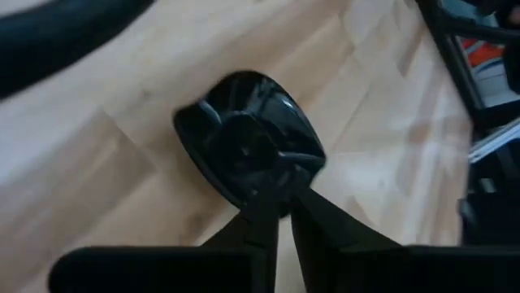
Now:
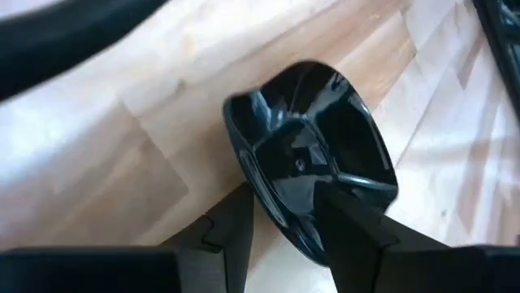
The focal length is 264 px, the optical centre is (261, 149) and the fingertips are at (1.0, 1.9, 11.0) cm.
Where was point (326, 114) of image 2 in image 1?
[261, 108]
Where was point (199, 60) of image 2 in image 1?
[157, 74]
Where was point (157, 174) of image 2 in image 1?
[131, 159]
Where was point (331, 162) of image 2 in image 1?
[272, 145]
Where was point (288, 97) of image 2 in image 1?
[225, 101]
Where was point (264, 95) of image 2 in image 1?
[208, 98]
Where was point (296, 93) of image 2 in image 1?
[232, 97]
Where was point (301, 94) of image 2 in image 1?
[237, 97]
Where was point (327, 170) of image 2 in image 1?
[270, 151]
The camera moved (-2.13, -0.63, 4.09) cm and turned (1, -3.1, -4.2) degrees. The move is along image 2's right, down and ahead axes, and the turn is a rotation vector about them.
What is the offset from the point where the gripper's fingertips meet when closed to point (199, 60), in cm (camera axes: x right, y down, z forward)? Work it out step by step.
Match in image 1: (157, 74)
Lens distortion: small
Without the rotation = (157, 74) rotated by (-1, 3.1, 4.2) degrees = (179, 74)
Parallax in x = 179 - 199 = -20 px
Pixels from centre = 179 - 261 = -82 px
Depth = (focal length * move right - pixels from centre * move ahead) / parallax = (264 * (-2.13) - (-82) * 4.09) / (-20) = (-562.32 - (-335.38)) / (-20) = -226.94 / (-20) = 11.3 cm
Right of the camera = (x - centre x) * depth / focal length = (199 - 261) * 11.3 / 264 = -2.7 cm
Down from the camera = (y - centre y) * depth / focal length = (60 - 149) * 11.3 / 264 = -3.8 cm
Offset = (right, down, depth) - fingertips = (-2.7, -3.8, 11.3) - (1.0, 1.9, 11.0) = (-3.7, -5.7, 0.3) cm
Between the fingers? no
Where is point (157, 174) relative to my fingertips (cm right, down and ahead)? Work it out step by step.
Match in image 1: (131, 159)
Lens distortion: small
Without the rotation = (131, 159) rotated by (-1, 3.1, 4.2) degrees = (148, 155)
Parallax in y = 155 - 174 = -19 px
Pixels from centre = 155 - 149 = 6 px
Depth = (focal length * move down - pixels from centre * move ahead) / parallax = (264 * (-0.63) - 6 * 4.09) / (-19) = (-166.32 - 24.54) / (-19) = -190.86 / (-19) = 10.0 cm
Right of the camera = (x - centre x) * depth / focal length = (157 - 261) * 10.0 / 264 = -3.9 cm
Down from the camera = (y - centre y) * depth / focal length = (174 - 149) * 10.0 / 264 = 0.9 cm
Offset = (right, down, depth) - fingertips = (-3.9, 0.9, 10.0) - (1.0, 1.9, 11.0) = (-4.9, -1.0, -1.0) cm
Between the fingers? maybe
